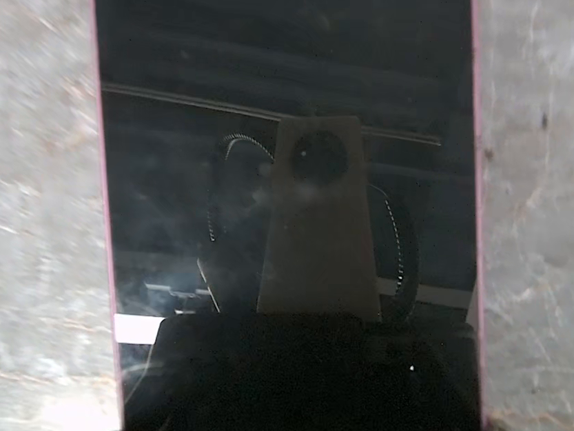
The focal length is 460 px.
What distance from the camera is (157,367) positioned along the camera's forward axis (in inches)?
3.60

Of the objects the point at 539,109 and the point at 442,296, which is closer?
the point at 442,296

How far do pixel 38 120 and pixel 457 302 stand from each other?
0.15m

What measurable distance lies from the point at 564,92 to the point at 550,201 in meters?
0.03

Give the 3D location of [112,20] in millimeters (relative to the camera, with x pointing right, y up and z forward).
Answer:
(-32, 34, 86)

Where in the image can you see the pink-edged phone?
(288, 121)

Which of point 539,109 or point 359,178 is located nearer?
point 359,178

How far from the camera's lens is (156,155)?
0.09m

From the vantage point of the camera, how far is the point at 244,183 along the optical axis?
87 mm

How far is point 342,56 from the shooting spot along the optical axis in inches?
3.30

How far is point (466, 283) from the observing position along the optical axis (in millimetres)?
86

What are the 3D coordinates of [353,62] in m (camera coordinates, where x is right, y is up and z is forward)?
(0.012, 0.026, 0.084)

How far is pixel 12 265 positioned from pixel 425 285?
14.3 cm

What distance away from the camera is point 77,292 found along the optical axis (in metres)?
0.16

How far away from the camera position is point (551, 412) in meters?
0.14

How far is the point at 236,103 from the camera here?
0.281 feet

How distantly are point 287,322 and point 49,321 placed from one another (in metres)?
0.11

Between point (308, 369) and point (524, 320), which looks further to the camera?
point (524, 320)
